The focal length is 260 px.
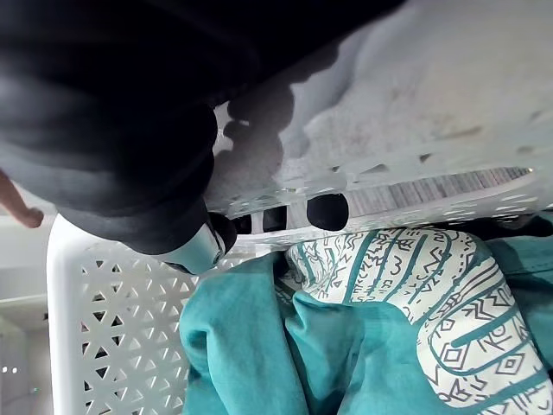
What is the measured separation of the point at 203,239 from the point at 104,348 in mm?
116

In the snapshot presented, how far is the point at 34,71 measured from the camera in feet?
0.110

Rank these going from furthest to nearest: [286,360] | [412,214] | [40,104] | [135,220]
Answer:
[286,360] > [412,214] > [135,220] > [40,104]

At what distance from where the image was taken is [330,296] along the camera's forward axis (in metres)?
0.150

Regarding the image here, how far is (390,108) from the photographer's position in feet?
0.181

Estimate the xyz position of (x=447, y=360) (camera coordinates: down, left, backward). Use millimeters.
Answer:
(63, -78, -114)

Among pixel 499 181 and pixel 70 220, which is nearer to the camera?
pixel 70 220

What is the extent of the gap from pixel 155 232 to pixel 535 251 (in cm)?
16.8

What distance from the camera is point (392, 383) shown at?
0.422 ft

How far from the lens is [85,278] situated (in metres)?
0.139

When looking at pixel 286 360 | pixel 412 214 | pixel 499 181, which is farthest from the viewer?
pixel 286 360

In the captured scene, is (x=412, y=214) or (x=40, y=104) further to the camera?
(x=412, y=214)

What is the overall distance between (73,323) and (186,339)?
5.9cm

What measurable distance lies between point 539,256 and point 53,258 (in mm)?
237

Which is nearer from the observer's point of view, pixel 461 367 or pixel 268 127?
pixel 268 127

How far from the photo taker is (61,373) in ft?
0.437

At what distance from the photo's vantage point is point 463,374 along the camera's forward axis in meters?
0.110

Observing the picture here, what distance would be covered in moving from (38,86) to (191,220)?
1.73 inches

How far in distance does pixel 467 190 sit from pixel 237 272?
0.434 ft

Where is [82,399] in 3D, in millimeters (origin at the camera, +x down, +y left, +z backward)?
(99, 101, -140)

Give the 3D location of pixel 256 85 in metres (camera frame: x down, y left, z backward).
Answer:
(-0.028, 0.003, -0.055)

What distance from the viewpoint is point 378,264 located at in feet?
0.443

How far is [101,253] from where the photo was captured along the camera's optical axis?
14.2cm
